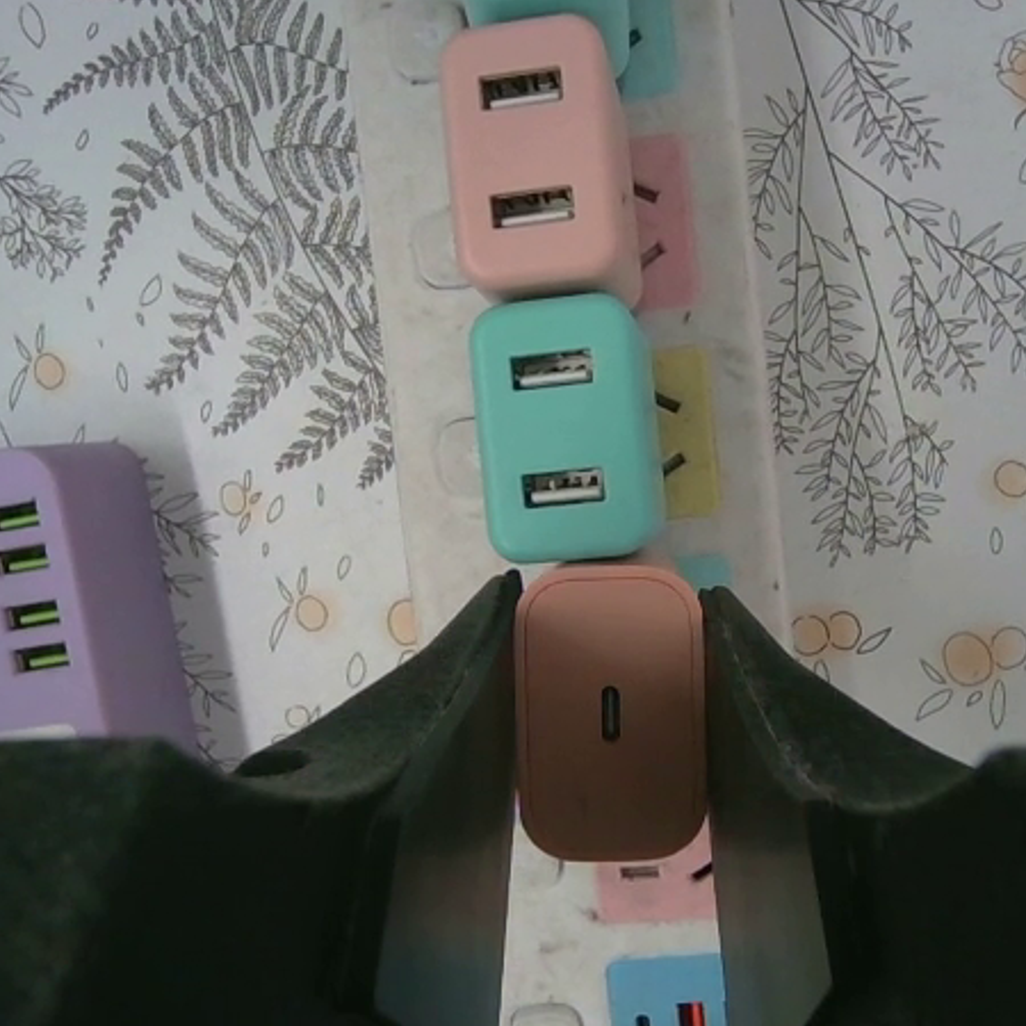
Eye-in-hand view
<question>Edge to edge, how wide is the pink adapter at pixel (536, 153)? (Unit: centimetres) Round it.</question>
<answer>3 centimetres.</answer>
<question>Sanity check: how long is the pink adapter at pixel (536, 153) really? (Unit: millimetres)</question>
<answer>40 millimetres.</answer>
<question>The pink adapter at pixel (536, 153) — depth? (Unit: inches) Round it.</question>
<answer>5 inches.</answer>
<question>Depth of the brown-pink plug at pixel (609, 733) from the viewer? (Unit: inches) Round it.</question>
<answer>5 inches.</answer>
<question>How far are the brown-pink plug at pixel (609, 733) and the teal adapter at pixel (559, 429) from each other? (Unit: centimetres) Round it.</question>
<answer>4 centimetres.</answer>
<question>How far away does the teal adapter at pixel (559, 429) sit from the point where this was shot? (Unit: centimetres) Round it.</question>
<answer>13 centimetres.</answer>
